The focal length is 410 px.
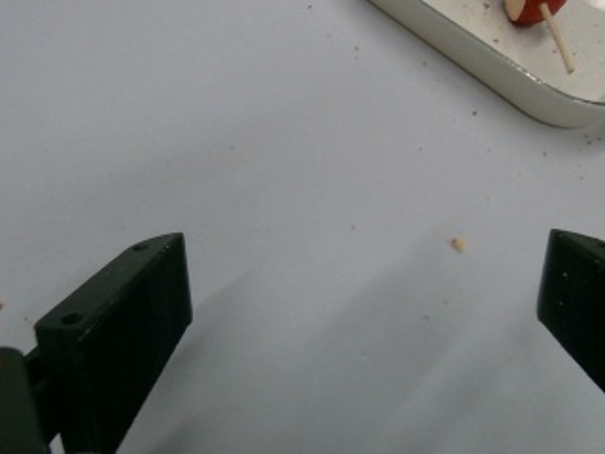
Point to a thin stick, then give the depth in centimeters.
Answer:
[556, 38], 18.3 centimeters

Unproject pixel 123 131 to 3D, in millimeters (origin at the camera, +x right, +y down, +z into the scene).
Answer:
(-62, -33, 146)

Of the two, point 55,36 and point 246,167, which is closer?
point 246,167

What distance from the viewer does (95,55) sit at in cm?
16.5

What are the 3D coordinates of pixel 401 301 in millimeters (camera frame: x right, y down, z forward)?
(30, 22, 121)

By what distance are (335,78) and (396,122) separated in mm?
32

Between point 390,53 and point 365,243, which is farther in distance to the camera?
point 390,53

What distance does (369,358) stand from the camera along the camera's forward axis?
112 mm

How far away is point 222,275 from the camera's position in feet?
0.398

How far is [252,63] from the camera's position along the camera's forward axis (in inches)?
6.66

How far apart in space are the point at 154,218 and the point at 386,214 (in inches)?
2.93

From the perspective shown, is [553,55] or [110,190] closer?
[110,190]

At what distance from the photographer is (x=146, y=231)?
0.417ft

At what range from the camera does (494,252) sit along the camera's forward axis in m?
0.131

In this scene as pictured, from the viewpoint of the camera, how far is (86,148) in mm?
141

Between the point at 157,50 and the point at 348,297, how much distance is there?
0.418 feet

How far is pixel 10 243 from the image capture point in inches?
4.81

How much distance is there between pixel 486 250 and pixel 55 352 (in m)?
0.120
